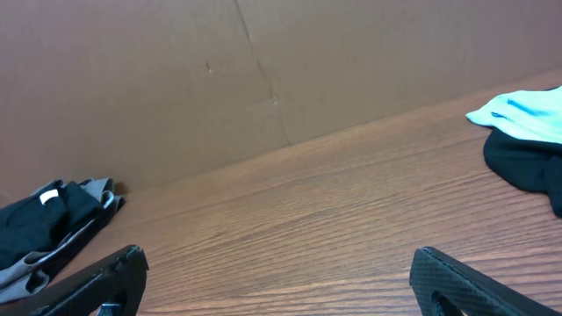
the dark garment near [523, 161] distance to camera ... 33 centimetres.
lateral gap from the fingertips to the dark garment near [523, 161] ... Right: 29 centimetres.
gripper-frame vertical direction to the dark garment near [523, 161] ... Down.
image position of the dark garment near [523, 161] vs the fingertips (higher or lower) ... Higher.
